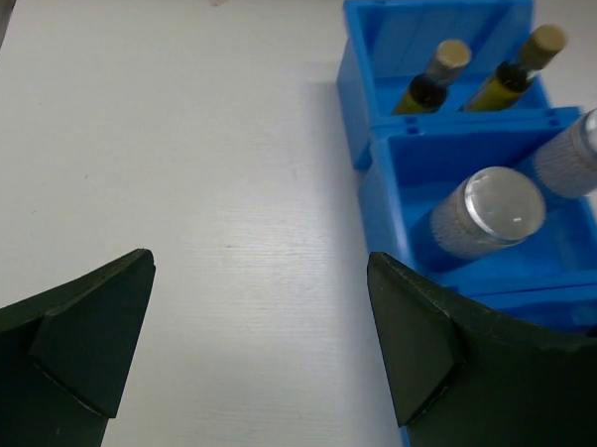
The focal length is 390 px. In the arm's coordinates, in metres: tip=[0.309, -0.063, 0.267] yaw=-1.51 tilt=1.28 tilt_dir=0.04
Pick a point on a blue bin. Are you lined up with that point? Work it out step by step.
Blue bin: at (395, 34)
Spot straight below the gripper: (246, 330)
Error right in the image ≈ 0.152 m
Error up in the image ≈ 0.307 m
Image right, in the arm's axes = (cos(yaw), sin(yaw)) = (cos(-1.51), sin(-1.51)) = (0.061, -0.998)
Image up, in the arm's axes = (-sin(yaw), cos(yaw)) = (0.998, 0.061)
Move = error right × image right + error up × image up = 0.152 × (0.061, -0.998) + 0.307 × (0.998, 0.061) = (0.316, -0.133) m
Target = tip + move = (0.309, -0.063) + (0.316, -0.133) = (0.625, -0.196) m
Distance to move = √(0.316² + (-0.133)²) = 0.343 m
Lined up (within 0.02 m)? 0.343 ≥ 0.02, so no
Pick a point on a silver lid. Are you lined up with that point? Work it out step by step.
Silver lid: at (505, 206)
Spot straight below the gripper: (246, 330)
Error right in the image ≈ 0.177 m
Error up in the image ≈ 0.069 m
Image right, in the arm's axes = (cos(yaw), sin(yaw)) = (cos(-1.51), sin(-1.51)) = (0.061, -0.998)
Image up, in the arm's axes = (-sin(yaw), cos(yaw)) = (0.998, 0.061)
Move = error right × image right + error up × image up = 0.177 × (0.061, -0.998) + 0.069 × (0.998, 0.061) = (0.080, -0.172) m
Target = tip + move = (0.309, -0.063) + (0.080, -0.172) = (0.389, -0.235) m
Distance to move = √(0.080² + (-0.172)²) = 0.190 m
Lined up (within 0.02 m)? 0.190 ≥ 0.02, so no
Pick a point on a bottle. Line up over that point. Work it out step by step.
Bottle: at (425, 93)
Spot straight below the gripper: (246, 330)
Error right in the image ≈ 0.154 m
Error up in the image ≈ 0.197 m
Image right, in the arm's axes = (cos(yaw), sin(yaw)) = (cos(-1.51), sin(-1.51)) = (0.061, -0.998)
Image up, in the arm's axes = (-sin(yaw), cos(yaw)) = (0.998, 0.061)
Move = error right × image right + error up × image up = 0.154 × (0.061, -0.998) + 0.197 × (0.998, 0.061) = (0.206, -0.142) m
Target = tip + move = (0.309, -0.063) + (0.206, -0.142) = (0.515, -0.205) m
Distance to move = √(0.206² + (-0.142)²) = 0.250 m
Lined up before the move (within 0.02 m)? 0.250 ≥ 0.02, so no
